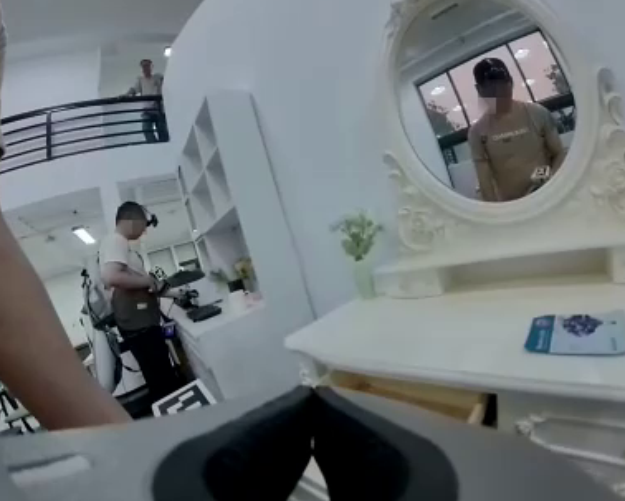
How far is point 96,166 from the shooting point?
240.0cm

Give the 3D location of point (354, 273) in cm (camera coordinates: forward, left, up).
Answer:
(79.4, -13.6, -7.4)

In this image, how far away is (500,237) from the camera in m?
0.546

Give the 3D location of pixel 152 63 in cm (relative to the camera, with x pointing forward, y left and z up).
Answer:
(315.5, 258.5, 308.6)

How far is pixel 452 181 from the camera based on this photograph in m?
0.639

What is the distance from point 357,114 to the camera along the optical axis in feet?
2.671

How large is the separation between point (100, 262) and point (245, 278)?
94.0 centimetres

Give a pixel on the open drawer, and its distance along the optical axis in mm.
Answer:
(410, 394), 446 mm

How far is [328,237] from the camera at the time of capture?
3.608ft

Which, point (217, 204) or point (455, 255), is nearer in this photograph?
point (455, 255)

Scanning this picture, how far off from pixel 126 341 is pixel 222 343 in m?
0.786

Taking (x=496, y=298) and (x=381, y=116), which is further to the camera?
(x=381, y=116)

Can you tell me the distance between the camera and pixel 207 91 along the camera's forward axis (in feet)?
3.778

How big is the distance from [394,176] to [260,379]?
3.517 ft

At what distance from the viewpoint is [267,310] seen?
1.191m

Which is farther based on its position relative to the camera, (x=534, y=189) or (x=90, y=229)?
(x=90, y=229)

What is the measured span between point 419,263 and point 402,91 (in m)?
0.523

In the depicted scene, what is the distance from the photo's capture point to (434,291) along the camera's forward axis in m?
0.612

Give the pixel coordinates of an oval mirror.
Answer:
[495, 113]
